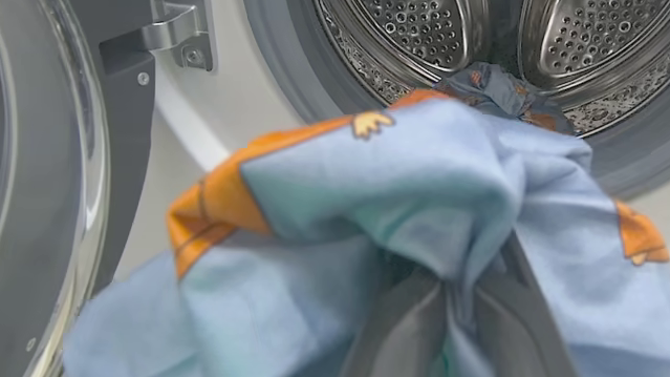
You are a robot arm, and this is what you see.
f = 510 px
From the viewpoint of this photo, pixel x=579, y=8 is 582 millimetres away.
Along the camera's viewing axis, pixel x=479, y=36 is 630 millimetres out.
Looking through the camera, pixel x=193, y=57 is about 358 millimetres away.
Comparing pixel x=612, y=78 with pixel x=298, y=75, the object at greater depth is pixel x=612, y=78.
Measured from the camera, pixel x=650, y=191 is 320 millimetres away.
